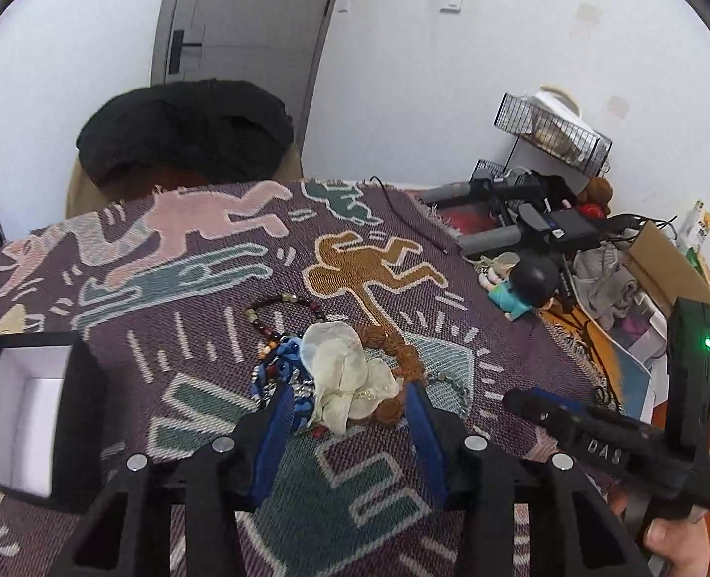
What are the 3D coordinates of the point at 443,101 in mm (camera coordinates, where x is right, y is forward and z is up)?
(305, 877, 651)

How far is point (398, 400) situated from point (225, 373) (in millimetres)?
135

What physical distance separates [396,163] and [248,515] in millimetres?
1215

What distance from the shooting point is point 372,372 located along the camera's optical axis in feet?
0.75

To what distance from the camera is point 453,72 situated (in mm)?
799

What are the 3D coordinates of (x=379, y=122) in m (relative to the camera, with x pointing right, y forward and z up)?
(0.107, 1.153, 0.706)

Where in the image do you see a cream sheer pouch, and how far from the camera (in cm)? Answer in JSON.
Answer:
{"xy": [345, 370], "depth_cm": 20.6}

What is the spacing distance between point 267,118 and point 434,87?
66.5cm

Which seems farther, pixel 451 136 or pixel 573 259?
pixel 451 136

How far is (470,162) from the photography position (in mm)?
869

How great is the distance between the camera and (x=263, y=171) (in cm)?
57.6

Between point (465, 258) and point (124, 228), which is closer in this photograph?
point (124, 228)

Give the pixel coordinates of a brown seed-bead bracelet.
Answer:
[401, 358]

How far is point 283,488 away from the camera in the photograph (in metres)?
0.16

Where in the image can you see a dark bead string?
(276,311)

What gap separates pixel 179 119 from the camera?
47.2 centimetres

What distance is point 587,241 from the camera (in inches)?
13.75

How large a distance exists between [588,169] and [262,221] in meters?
0.66

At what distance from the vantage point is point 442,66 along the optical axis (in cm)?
82.2

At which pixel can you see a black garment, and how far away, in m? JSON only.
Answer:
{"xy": [187, 128], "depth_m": 0.490}

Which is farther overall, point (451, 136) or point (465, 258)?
point (451, 136)
